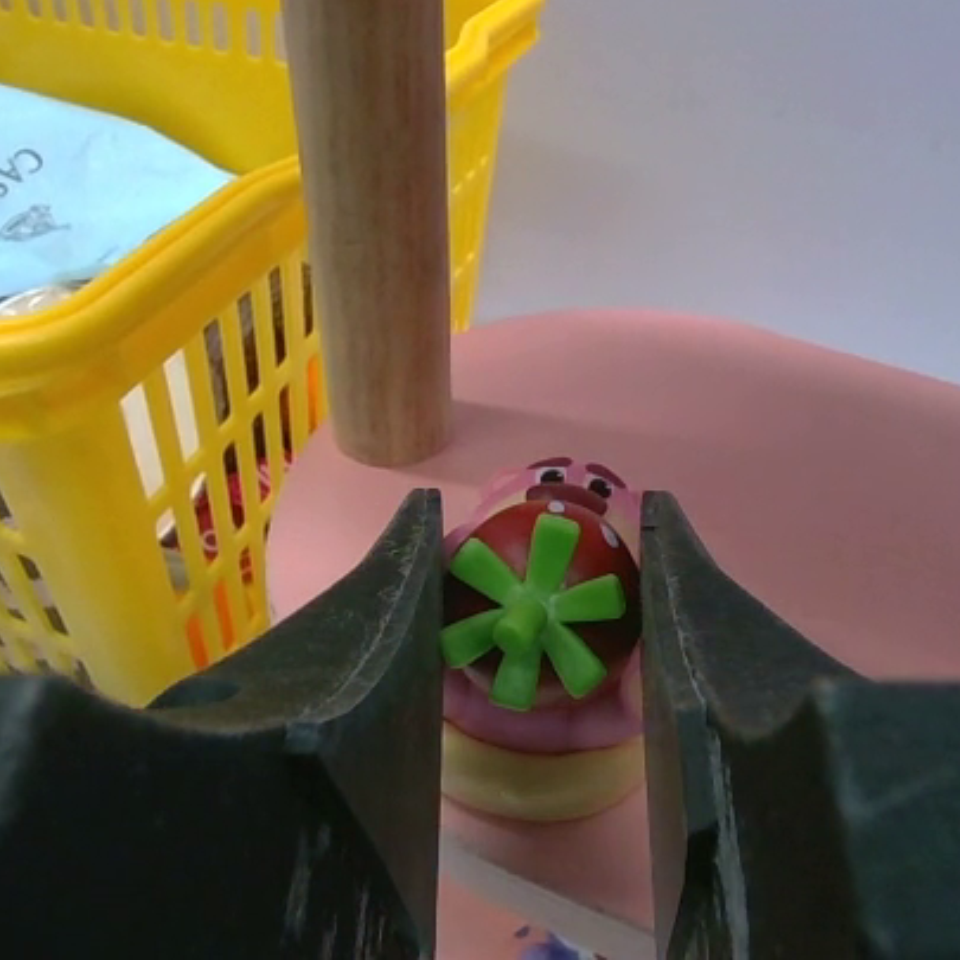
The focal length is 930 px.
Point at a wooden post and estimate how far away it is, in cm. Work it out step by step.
Pixel: (359, 131)
Edge pixels: (298, 146), (452, 137)
Size in the image = √((452 − 298)² + (146 − 137)²) = 154 px
Real size ≈ 3.0 cm
Depth = focal length × real size / size in the image = 930 × 3.0 / 154 = 18.1 cm
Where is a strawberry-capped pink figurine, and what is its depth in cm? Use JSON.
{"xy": [536, 752], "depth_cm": 13.8}
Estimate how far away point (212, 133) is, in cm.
48.8
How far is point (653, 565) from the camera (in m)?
0.11
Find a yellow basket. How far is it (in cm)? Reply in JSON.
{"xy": [62, 368], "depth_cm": 18.1}
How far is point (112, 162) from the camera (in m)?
0.45
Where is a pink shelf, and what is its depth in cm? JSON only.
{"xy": [939, 487], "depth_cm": 23.3}
